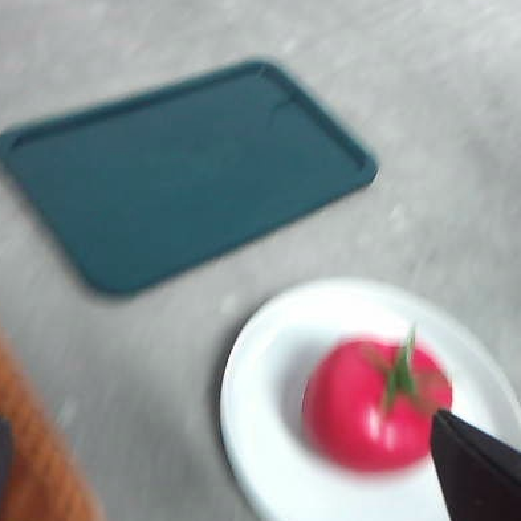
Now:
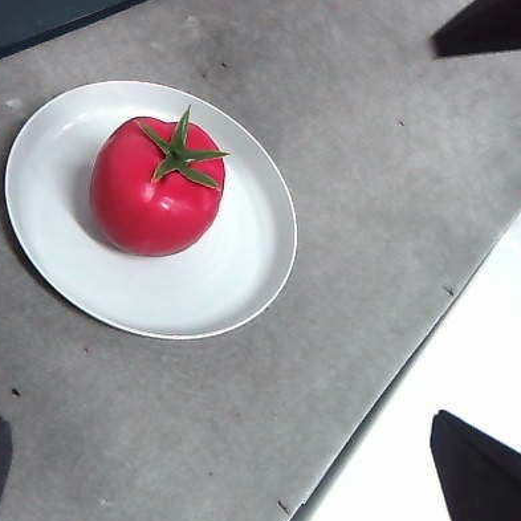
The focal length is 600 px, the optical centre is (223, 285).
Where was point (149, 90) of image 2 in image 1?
[358, 291]
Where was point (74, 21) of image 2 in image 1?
[286, 220]
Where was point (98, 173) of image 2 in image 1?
[316, 391]
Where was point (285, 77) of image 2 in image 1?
[499, 266]
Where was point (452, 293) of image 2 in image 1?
out of view
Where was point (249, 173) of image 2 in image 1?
[470, 384]
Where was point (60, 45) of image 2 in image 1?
[272, 243]
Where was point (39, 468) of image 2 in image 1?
out of view
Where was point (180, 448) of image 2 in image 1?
out of view
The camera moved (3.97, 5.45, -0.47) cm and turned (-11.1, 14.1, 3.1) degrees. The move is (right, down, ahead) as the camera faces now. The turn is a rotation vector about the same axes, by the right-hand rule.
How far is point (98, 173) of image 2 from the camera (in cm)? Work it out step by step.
Match in image 1: (316, 391)
Lens distortion: small
Corrected for the turn = (316, 391) rotated by (11.1, -14.1, -3.1) degrees = (169, 272)
Shift in y = 272 - 173 = 99 px
Pixels from centre = 272 - 285 = -13 px
Depth = (focal length · move down - pixels from centre · move ahead) / shift = (600 · 5.45 - (-13) · (-0.47)) / 99 = (3270 - 6.11) / 99 = 3263.89 / 99 = 33.0 cm
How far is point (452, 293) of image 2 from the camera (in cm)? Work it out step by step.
Match in image 1: out of view, so can't triangulate
Depth ≈ 45.8 cm
